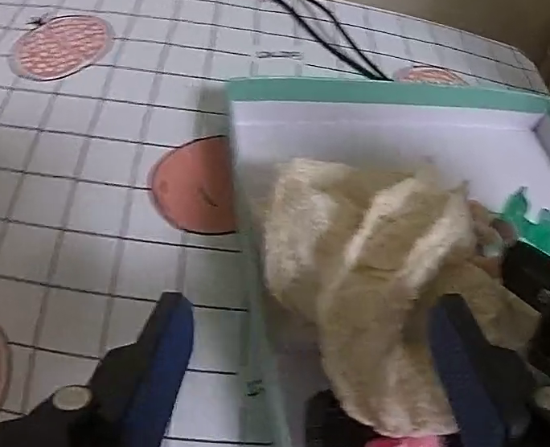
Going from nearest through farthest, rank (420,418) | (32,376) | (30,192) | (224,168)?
(420,418)
(32,376)
(30,192)
(224,168)

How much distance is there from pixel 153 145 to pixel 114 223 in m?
0.051

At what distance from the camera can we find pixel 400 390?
13.5 cm

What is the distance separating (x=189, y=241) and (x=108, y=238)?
3.7 centimetres

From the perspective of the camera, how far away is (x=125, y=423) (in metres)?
0.076

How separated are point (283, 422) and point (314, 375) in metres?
0.039

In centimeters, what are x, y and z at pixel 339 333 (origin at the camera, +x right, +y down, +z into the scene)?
(1.9, 3.3, 14.3)

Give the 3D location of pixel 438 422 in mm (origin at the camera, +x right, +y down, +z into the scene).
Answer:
(50, 64, 141)

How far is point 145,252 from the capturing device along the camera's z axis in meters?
0.217

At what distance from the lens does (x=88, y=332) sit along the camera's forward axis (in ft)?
0.628

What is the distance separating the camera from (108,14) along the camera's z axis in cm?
30.5

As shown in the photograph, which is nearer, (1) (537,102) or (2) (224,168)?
(2) (224,168)

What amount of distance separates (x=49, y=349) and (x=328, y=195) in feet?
0.419

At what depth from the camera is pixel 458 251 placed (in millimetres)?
149

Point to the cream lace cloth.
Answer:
(375, 260)

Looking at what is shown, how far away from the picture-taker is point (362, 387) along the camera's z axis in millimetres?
140

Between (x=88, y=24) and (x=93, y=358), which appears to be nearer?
(x=93, y=358)

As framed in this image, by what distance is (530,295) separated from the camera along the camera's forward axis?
0.148 meters
